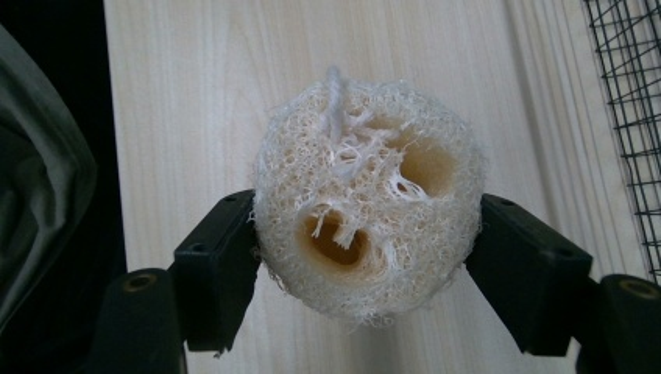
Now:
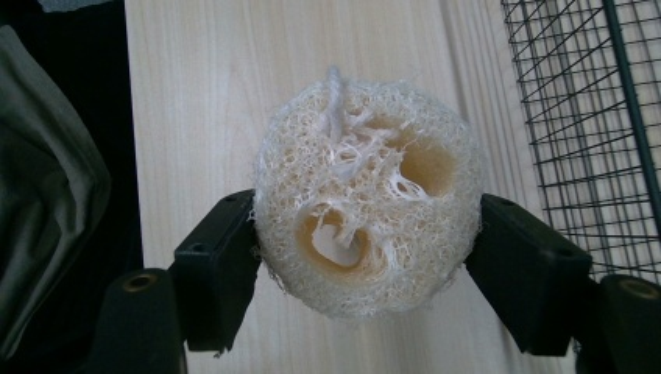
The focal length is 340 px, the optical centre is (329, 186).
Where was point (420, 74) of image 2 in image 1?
[464, 21]
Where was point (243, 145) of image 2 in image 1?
[247, 114]
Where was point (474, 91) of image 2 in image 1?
[534, 41]
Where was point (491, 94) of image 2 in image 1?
[556, 44]
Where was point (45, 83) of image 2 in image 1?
[17, 55]
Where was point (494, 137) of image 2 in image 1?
[561, 98]
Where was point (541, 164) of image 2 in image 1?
[622, 130]
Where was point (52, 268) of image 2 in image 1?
[28, 268]
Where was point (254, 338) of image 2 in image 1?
[265, 352]
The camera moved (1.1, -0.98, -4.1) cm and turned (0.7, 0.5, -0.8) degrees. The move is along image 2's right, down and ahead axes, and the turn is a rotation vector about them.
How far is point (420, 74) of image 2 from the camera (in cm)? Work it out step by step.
Same point in image 1: (464, 21)
Lens distortion: small
Without the rotation = (464, 21) rotated by (-0.7, -0.5, 0.8) degrees = (462, 29)
Parallax in y = 29 - 74 = -45 px
Pixels from centre = 29 - 186 = -157 px
Depth = (focal length * move down - pixels from centre * move ahead) / parallax = (340 * (-0.98) - (-157) * (-4.1)) / (-45) = (-333.2 - 643.7) / (-45) = -976.9 / (-45) = 21.7 cm
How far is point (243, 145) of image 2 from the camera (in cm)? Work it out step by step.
Same point in image 1: (247, 114)
Lens distortion: small
Without the rotation = (247, 114) rotated by (-0.7, -0.5, 0.8) degrees = (245, 117)
Parallax in y = 117 - 145 = -28 px
Pixels from centre = 117 - 186 = -69 px
Depth = (focal length * move down - pixels from centre * move ahead) / parallax = (340 * (-0.98) - (-69) * (-4.1)) / (-28) = (-333.2 - 282.9) / (-28) = -616.1 / (-28) = 22.0 cm
